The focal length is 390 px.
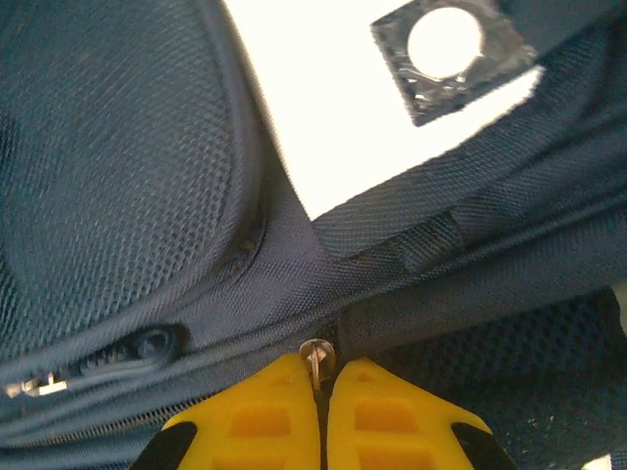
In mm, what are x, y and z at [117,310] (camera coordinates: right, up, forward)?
(-47, -17, 93)

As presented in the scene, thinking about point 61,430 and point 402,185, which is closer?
point 402,185

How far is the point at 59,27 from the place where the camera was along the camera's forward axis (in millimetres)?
102

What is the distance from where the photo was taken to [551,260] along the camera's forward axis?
8.4 cm

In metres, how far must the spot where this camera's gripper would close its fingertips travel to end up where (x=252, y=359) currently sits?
0.02

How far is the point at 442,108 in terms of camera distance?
88 millimetres

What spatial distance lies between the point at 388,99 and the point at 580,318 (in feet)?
0.22

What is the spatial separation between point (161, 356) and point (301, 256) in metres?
0.04

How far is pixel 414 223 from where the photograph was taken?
0.09 m

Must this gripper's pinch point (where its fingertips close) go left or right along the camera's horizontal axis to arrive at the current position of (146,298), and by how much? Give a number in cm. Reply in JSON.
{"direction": "left", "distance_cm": 4.2}

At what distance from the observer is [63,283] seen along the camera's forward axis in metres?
0.10

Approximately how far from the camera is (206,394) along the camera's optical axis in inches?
4.08

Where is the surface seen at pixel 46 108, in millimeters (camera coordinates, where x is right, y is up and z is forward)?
(-72, 35, 103)

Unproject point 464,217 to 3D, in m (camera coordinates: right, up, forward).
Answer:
(0.034, 0.005, 0.086)

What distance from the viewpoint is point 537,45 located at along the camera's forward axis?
83 millimetres

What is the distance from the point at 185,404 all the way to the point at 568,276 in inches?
3.95

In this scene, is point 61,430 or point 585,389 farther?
point 61,430

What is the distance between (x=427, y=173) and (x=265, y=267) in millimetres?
45

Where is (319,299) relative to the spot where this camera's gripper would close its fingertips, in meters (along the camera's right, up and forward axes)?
(0.000, 0.020, 0.003)

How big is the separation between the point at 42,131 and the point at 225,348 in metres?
0.08

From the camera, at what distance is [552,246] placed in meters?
0.09

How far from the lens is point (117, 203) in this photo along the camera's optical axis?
0.10 metres

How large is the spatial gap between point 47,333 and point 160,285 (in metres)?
0.03

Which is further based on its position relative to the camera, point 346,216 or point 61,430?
point 61,430

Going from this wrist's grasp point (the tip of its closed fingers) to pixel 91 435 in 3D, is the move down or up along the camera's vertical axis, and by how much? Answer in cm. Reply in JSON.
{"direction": "down", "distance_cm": 2.4}
